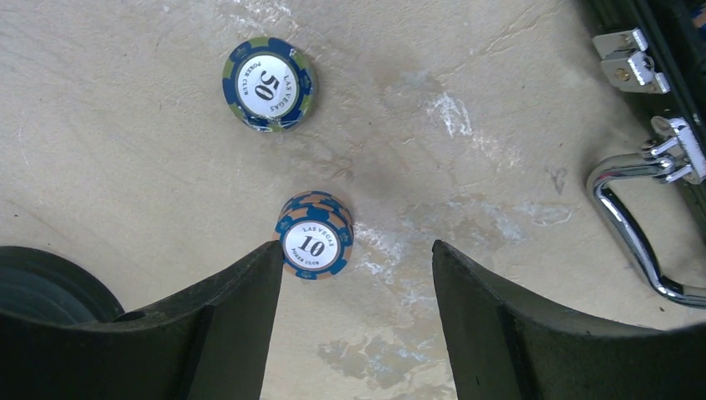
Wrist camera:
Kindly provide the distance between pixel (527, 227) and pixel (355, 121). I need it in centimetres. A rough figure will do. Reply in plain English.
About 11 cm.
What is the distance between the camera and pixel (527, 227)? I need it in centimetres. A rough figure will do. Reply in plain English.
About 20 cm from the camera.
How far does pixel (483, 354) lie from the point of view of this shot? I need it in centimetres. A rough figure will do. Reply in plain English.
9 cm or so.
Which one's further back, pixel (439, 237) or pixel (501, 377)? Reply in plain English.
The more distant is pixel (439, 237).
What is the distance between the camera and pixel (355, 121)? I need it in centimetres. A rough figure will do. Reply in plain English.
18 cm, roughly.
